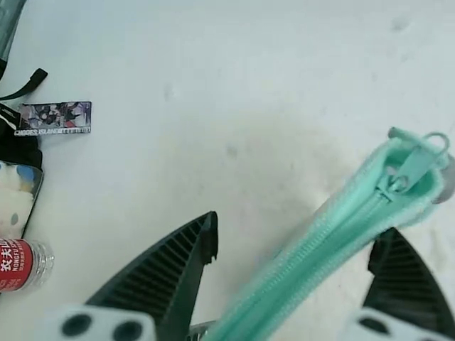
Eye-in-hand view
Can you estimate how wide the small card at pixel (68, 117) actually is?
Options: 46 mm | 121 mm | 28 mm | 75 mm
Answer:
46 mm
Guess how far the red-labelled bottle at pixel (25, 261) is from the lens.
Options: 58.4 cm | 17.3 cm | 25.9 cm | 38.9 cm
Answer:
38.9 cm
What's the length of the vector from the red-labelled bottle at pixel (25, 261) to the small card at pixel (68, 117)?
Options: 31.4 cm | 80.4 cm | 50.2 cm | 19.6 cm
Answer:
19.6 cm
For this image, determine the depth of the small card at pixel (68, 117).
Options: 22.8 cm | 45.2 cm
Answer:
45.2 cm
